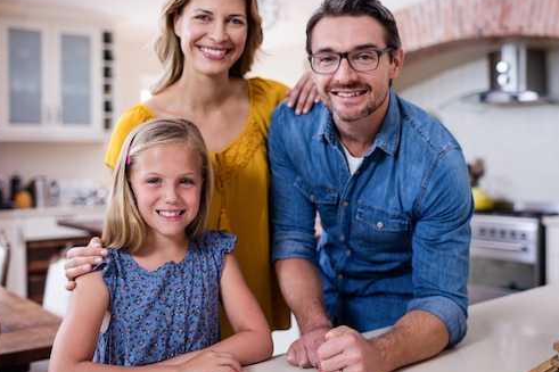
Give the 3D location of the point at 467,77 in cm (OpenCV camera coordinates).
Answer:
(159, -91, 555)

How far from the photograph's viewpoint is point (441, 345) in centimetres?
140

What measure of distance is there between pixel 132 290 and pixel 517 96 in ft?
13.4

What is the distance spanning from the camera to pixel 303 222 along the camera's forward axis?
180cm

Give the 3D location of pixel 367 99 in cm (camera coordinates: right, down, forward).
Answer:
(21, -20, 156)

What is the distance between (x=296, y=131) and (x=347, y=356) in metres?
0.76

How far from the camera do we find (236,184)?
1.87 meters

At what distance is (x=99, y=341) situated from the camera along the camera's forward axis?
4.80 ft

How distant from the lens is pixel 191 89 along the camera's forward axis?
1881 millimetres

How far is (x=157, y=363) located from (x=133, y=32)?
6242 millimetres

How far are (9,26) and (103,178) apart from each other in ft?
5.72

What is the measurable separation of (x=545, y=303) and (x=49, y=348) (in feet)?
5.02

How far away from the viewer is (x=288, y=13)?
6.27 m

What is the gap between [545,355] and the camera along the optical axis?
140cm

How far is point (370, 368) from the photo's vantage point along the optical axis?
1.22m

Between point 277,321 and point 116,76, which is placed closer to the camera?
point 277,321

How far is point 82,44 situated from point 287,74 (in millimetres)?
2735

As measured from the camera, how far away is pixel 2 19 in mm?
5837

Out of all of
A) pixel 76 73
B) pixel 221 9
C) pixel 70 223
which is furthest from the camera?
pixel 76 73

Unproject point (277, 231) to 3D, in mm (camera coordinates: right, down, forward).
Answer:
(-6, 124, 1824)

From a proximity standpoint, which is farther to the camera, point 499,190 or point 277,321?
point 499,190

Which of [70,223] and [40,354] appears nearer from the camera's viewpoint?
[40,354]

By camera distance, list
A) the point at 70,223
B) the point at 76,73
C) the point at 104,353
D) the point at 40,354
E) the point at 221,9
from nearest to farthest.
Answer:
the point at 104,353 → the point at 221,9 → the point at 40,354 → the point at 70,223 → the point at 76,73
